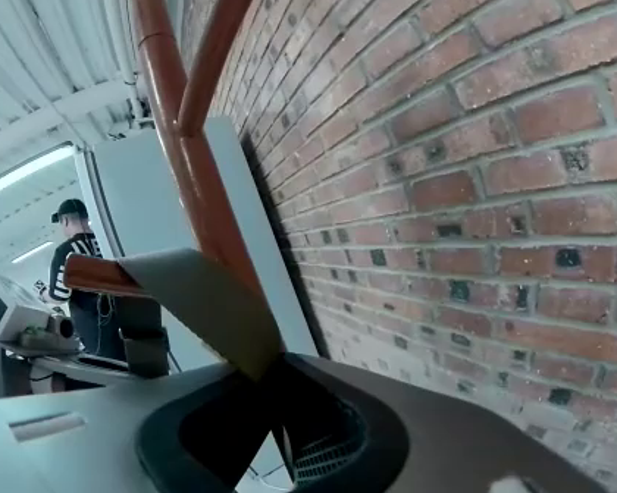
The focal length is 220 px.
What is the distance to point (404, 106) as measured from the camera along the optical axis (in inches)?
11.97

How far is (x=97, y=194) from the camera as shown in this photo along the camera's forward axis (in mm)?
487

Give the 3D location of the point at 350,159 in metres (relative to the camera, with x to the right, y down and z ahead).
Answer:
(0.089, -0.182, 0.447)

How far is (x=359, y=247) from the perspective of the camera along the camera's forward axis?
534mm

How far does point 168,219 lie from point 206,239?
23.31 inches

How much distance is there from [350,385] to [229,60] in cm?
102.0

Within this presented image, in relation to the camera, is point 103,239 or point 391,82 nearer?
point 391,82

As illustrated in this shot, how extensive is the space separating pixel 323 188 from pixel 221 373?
0.523 m

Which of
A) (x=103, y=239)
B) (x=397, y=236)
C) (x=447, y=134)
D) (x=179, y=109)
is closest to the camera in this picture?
(x=179, y=109)

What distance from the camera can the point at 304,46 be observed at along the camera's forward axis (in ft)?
1.286

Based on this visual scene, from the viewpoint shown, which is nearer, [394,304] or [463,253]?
[463,253]

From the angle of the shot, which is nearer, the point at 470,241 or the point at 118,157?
the point at 470,241

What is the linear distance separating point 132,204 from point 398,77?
72.7 centimetres

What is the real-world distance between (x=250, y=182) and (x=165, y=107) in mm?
656

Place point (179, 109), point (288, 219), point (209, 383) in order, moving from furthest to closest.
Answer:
point (288, 219) > point (179, 109) > point (209, 383)

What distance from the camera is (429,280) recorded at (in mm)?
394

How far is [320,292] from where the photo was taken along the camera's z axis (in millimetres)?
797

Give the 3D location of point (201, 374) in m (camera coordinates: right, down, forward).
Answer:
(-0.043, 0.053, 0.076)

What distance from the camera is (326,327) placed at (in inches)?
34.01

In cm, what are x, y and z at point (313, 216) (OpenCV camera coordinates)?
(1.6, -8.9, 65.0)

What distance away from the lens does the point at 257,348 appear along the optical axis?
0.090 m

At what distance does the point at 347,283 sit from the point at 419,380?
330 mm

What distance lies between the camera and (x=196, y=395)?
0.061 meters
